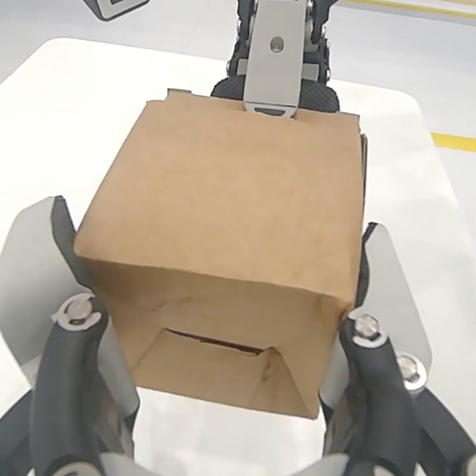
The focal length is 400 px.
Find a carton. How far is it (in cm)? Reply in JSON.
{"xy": [227, 216], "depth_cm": 10.9}
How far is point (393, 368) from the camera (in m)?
0.08
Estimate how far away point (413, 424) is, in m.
0.07
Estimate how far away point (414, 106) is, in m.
0.60
